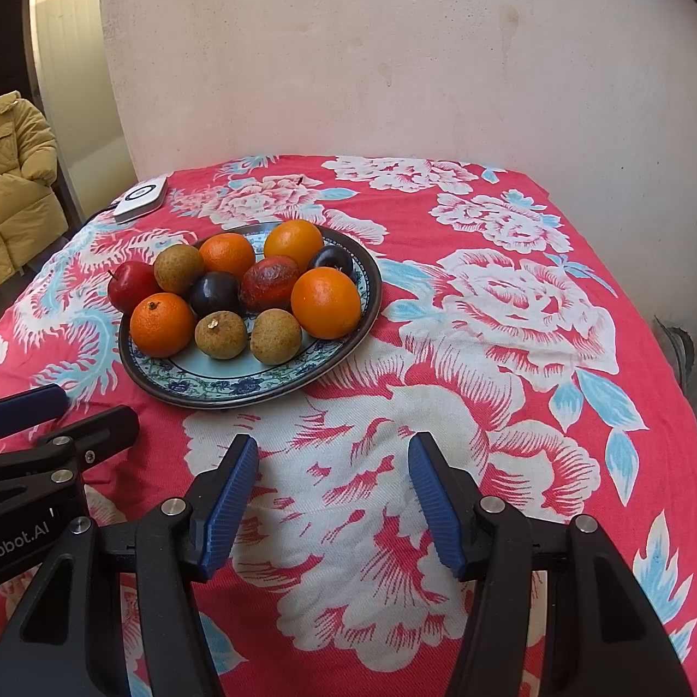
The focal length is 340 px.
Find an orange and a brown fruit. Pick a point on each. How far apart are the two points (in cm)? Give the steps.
Orange: at (326, 304), depth ≈ 14.2 cm
Brown fruit: at (274, 340), depth ≈ 14.2 cm
Difference in the image plane ≈ 2.7 cm
Depth difference = 14.2 - 14.2 = 0.0 cm
Total distance = sqrt(difference in the image plane^2 + depth difference^2) = sqrt(2.7^2 + 0.0^2) = 2.7 cm
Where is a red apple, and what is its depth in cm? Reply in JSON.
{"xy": [132, 284], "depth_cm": 15.2}
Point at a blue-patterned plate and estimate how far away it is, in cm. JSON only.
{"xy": [192, 380], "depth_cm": 14.8}
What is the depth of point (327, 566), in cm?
9.7
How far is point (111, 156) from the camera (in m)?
1.105
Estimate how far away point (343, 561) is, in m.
0.098
